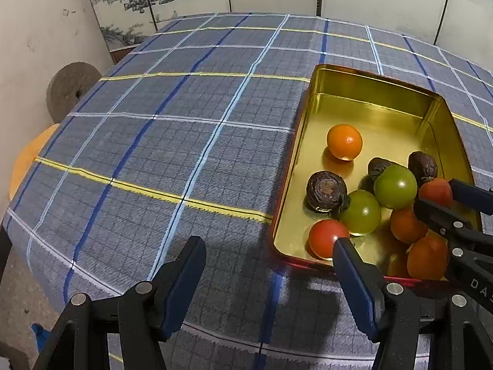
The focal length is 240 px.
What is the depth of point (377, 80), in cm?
25.7
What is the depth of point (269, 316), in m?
0.158
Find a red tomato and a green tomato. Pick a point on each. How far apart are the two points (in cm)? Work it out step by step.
Red tomato: pixel (324, 234), depth ≈ 16.8 cm
Green tomato: pixel (395, 189), depth ≈ 16.1 cm
Offset across the image ≈ 6.4 cm
Depth offset = 16.8 − 16.1 = 0.7 cm
Total distance = √(offset across the image² + depth offset²) = √(6.4² + 0.7²) = 6.4 cm
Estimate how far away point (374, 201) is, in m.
0.176
